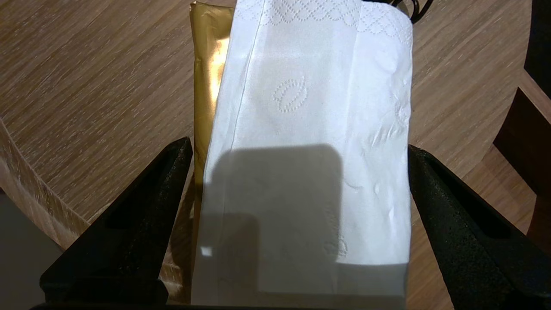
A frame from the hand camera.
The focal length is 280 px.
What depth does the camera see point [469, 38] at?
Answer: around 7.3 inches
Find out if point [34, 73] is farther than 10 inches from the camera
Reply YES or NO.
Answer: NO
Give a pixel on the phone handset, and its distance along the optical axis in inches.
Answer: not found
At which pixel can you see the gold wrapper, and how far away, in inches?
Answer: [206, 65], 4.5 inches
